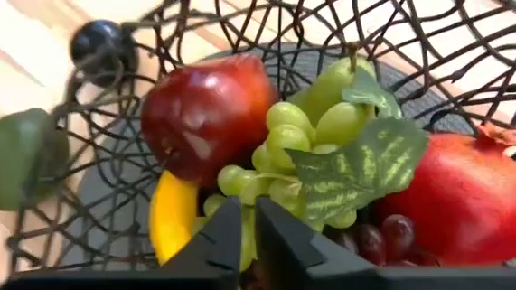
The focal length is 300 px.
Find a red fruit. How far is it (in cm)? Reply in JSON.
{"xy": [207, 104], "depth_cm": 14.3}
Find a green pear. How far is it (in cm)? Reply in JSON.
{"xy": [11, 140], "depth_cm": 22.7}
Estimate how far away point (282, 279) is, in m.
0.078
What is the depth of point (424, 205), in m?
0.133
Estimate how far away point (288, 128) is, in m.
0.125
